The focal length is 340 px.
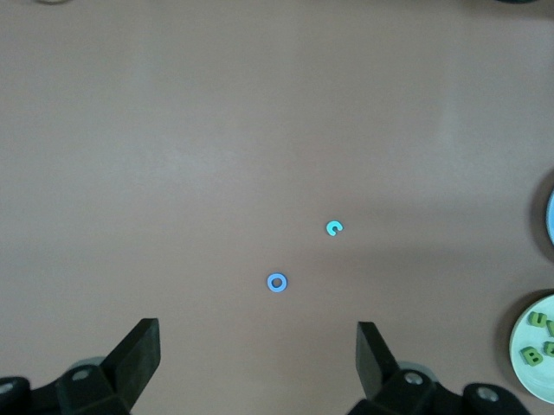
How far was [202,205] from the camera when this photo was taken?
22.56 inches

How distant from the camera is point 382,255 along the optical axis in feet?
1.889

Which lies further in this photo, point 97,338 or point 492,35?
point 97,338

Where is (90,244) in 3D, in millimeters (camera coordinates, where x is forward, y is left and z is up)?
(581, 330, -58)

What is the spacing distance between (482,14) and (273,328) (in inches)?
24.80

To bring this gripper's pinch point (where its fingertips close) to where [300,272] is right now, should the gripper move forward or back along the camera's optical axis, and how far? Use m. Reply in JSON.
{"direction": "forward", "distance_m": 0.416}

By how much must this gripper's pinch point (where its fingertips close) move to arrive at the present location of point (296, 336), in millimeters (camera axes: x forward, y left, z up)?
(425, -40, -159)

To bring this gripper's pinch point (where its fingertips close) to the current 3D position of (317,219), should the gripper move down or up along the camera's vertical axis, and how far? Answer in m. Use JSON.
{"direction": "up", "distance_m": 0.049}

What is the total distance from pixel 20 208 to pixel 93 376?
618 millimetres

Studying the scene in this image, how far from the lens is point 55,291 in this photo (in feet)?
1.930

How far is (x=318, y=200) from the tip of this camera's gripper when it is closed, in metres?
0.420

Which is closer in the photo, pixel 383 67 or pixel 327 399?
pixel 383 67

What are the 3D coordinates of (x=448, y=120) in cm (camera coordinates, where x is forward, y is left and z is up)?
(55.6, -28.2, 15.1)

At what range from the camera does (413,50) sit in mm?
547

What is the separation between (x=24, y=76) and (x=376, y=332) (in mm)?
688

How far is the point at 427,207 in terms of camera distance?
0.568 m

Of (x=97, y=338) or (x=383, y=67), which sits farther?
(x=97, y=338)

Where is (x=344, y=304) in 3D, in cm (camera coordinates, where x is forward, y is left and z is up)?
(58.4, -11.2, -16.3)

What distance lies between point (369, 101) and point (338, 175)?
132mm

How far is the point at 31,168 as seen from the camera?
571mm

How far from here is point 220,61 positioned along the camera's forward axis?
0.553 metres

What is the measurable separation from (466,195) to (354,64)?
0.290 metres

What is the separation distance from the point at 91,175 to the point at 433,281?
0.616m

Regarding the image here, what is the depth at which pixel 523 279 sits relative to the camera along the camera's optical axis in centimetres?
57.6

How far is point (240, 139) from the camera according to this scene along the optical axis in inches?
22.17
